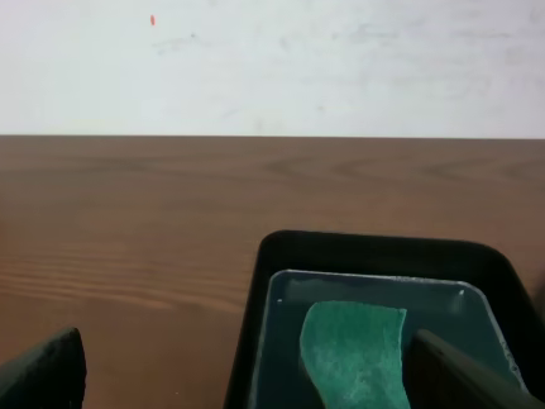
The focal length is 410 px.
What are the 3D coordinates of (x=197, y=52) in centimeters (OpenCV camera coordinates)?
(-10.0, -20.1, 54.0)

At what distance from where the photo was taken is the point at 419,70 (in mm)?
542

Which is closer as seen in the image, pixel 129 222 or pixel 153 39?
pixel 129 222

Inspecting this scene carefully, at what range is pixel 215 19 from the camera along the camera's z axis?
20.33 inches

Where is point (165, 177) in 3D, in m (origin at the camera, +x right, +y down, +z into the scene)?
(-0.135, -0.033, 0.506)

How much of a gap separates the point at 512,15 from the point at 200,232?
1.483 feet

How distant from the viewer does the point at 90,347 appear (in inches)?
11.38

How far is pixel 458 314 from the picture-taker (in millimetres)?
312

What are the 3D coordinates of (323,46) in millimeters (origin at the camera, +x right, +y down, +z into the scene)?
(63, -201, 528)

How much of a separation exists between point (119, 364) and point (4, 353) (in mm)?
88

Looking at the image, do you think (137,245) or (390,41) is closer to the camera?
(137,245)

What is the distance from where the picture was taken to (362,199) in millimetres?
459

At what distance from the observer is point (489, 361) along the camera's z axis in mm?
278

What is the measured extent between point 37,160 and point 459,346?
554mm

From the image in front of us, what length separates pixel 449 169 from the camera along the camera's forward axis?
517mm

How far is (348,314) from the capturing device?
0.275m

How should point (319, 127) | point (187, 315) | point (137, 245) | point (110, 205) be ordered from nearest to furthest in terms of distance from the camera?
point (187, 315) < point (137, 245) < point (110, 205) < point (319, 127)

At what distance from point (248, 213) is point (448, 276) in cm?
20.0

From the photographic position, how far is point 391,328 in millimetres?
267

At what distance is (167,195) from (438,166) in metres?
0.333

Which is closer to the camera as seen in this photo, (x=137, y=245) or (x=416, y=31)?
(x=137, y=245)

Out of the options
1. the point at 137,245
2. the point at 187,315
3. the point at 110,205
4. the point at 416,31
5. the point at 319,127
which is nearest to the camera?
the point at 187,315

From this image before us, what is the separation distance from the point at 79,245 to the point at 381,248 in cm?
28.3
